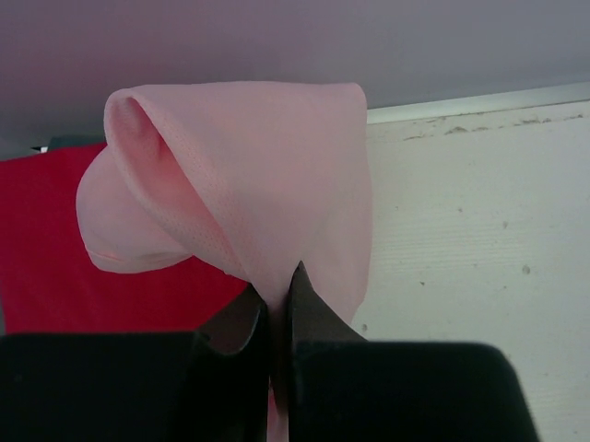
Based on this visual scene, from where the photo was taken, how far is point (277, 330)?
92mm

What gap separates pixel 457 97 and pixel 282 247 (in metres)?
0.314

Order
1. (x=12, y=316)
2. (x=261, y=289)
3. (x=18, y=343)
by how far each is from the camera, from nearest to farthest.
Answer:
1. (x=18, y=343)
2. (x=261, y=289)
3. (x=12, y=316)

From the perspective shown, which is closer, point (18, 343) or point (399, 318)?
point (18, 343)

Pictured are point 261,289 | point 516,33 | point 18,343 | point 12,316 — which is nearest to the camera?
point 18,343

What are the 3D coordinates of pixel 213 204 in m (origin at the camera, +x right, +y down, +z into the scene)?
(-0.026, -0.006, 0.106)

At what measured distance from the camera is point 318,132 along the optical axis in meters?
0.164

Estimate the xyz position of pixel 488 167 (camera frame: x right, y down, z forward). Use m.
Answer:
(0.181, -0.055, 0.346)

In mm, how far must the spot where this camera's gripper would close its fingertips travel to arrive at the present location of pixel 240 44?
186

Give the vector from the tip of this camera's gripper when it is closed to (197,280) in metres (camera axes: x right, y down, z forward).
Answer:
(-0.079, 0.023, 0.154)

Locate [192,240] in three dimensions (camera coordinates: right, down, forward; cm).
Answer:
(-3.4, 0.5, 11.4)

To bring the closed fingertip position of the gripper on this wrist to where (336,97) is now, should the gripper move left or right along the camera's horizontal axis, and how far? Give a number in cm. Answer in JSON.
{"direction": "right", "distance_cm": 2.7}

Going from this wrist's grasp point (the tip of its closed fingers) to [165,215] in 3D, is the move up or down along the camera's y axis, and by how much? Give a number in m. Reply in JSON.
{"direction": "up", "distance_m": 0.027}

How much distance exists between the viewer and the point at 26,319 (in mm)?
315

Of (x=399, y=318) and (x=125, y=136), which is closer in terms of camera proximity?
(x=125, y=136)

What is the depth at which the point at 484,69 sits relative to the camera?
1.010 feet

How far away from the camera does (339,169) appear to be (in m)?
0.176

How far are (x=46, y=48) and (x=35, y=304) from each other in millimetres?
212

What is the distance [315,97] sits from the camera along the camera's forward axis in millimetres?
174

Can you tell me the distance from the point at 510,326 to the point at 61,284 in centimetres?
40.7

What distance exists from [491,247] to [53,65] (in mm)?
397

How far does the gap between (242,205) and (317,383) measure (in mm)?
83

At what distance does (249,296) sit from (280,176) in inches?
1.92

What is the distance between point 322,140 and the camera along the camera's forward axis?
0.540 feet

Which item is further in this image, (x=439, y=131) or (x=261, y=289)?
(x=439, y=131)

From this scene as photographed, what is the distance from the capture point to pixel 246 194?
11.4cm

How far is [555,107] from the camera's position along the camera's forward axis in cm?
34.6
